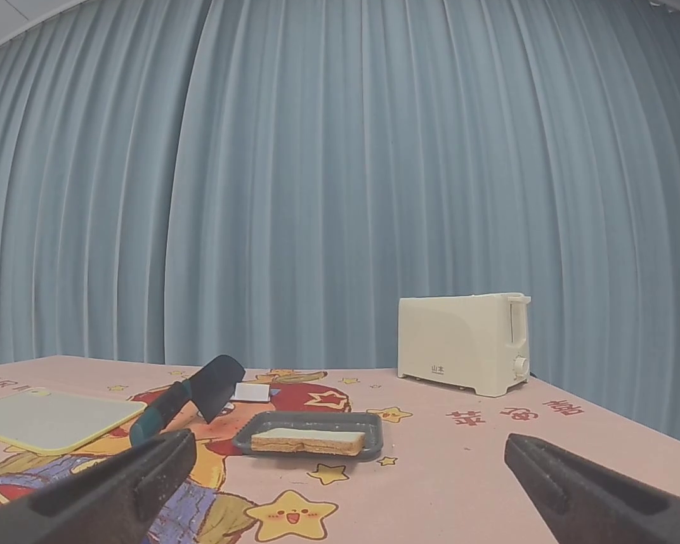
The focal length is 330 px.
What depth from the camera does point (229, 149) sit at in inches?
50.70

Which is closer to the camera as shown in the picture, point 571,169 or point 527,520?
point 527,520

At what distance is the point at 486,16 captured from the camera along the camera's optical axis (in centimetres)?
127.3

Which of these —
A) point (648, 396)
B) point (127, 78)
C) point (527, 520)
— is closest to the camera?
point (527, 520)

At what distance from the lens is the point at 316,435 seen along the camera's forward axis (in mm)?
291

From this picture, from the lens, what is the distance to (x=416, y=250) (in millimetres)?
1214

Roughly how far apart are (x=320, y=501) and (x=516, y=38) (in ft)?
6.205

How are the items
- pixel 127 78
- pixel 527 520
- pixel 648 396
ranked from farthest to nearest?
pixel 127 78, pixel 648 396, pixel 527 520

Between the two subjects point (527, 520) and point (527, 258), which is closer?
point (527, 520)

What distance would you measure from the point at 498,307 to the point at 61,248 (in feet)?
5.919

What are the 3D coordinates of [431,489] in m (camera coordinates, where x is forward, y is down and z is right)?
(0.231, 0.177, 0.073)

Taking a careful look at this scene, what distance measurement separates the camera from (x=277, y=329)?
3.966 feet

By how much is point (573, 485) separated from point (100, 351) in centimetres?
166.9

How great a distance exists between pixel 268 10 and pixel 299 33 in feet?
0.857

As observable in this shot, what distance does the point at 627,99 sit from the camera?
47.21 inches

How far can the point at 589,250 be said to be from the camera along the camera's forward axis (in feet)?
3.819

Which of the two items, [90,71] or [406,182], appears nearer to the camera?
[406,182]

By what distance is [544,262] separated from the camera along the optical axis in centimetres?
118.2

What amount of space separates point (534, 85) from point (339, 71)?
0.890 meters

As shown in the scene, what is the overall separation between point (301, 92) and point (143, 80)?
0.810 metres

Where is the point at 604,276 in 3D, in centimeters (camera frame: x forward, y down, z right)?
(114.9, 1.8, 111.4)

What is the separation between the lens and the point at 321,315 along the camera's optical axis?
1.198m

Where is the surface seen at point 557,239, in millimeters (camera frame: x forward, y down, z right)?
(1186, -136, 885)
